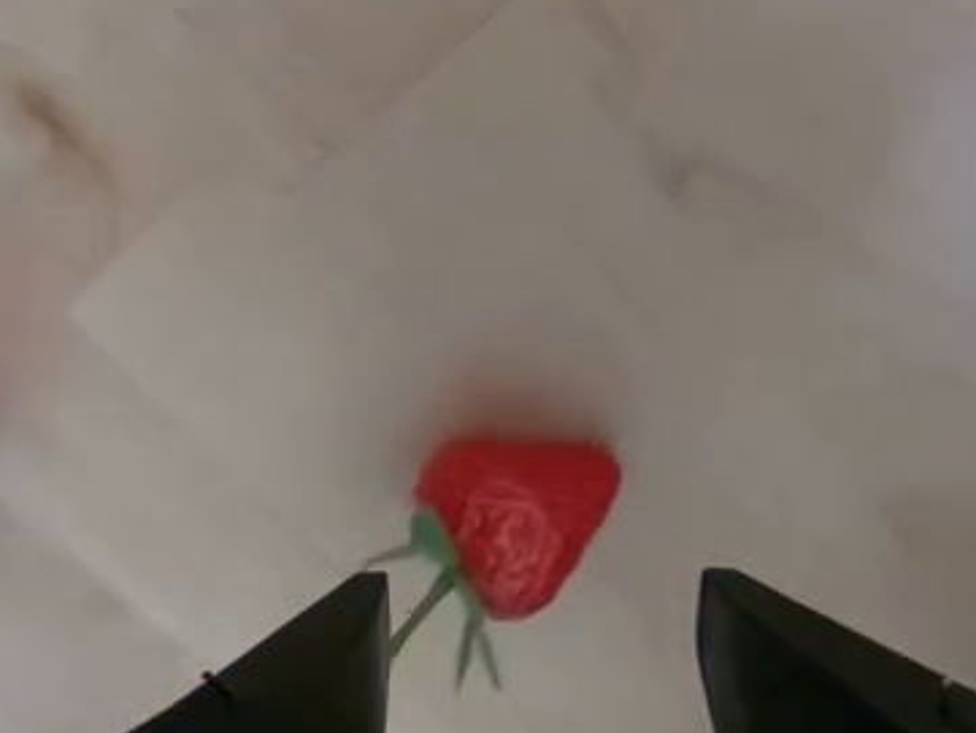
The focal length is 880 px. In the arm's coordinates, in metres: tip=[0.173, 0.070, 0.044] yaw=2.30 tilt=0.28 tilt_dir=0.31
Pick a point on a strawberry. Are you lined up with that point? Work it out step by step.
Strawberry: at (517, 526)
Where the gripper would land: (554, 385)
Gap right in the image ≈ -0.004 m
Gap up in the image ≈ -0.012 m
Image right, in the arm's axes = (cos(yaw), sin(yaw)) = (cos(2.30), sin(2.30)) = (-0.666, 0.746)
Image up, in the arm's axes = (-sin(yaw), cos(yaw)) = (-0.746, -0.666)
Move = gap right × image right + gap up × image up = -0.004 × (-0.666, 0.746) + (-0.012) × (-0.746, -0.666) = (0.012, 0.005) m
New position = tip + move = (0.173, 0.070) + (0.012, 0.005) = (0.185, 0.075) m
Length of the move = √(0.012² + 0.005²) = 0.013 m
Lined up (within 0.02 m)? 0.013 < 0.02, so yes
